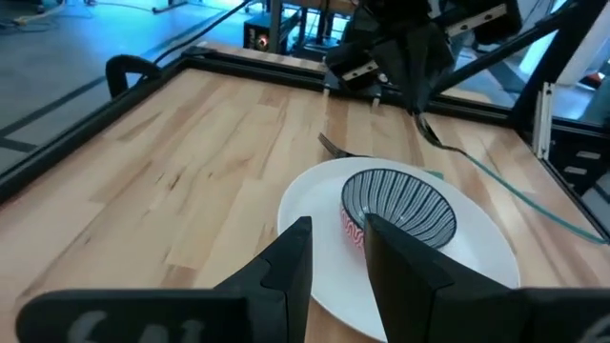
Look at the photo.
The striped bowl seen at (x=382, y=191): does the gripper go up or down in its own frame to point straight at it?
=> Shift down.
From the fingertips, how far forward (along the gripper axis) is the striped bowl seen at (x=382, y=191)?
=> 9.6 in in the pointing direction.
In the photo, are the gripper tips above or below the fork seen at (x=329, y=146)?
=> In the photo, the gripper tips are below the fork seen at (x=329, y=146).
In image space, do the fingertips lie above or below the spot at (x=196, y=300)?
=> In the image, the fingertips are above the spot at (x=196, y=300).
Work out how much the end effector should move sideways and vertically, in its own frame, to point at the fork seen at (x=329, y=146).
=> The gripper should go 0.9 in to the right and 2.7 in down.
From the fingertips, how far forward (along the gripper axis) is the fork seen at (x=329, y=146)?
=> 15.0 in in the pointing direction.
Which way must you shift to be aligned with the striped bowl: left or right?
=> I'm going with right.
